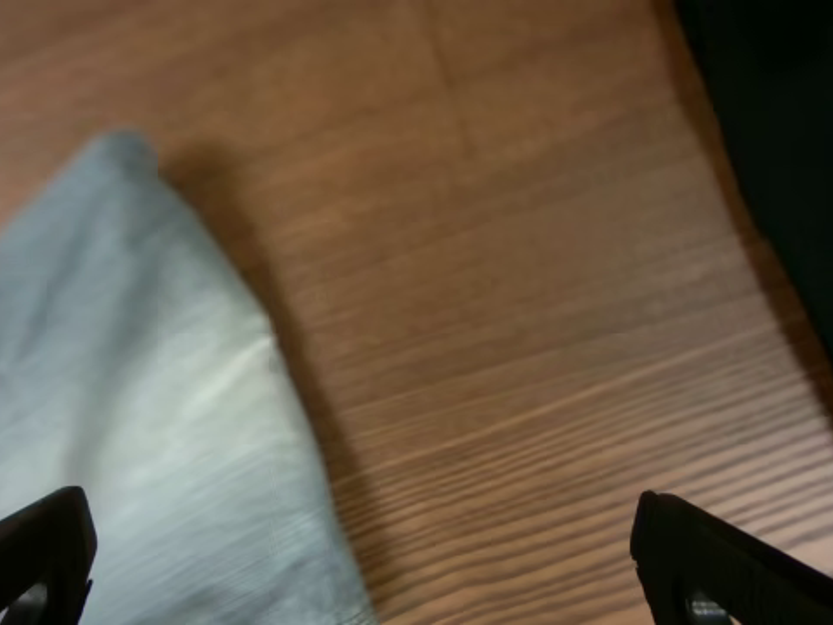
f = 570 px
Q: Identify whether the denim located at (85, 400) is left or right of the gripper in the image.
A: left
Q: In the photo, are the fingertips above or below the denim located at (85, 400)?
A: below
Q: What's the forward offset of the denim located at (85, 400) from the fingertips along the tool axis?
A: 146 mm
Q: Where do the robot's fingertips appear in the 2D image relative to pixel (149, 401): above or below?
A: below
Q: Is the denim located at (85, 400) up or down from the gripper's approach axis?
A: down
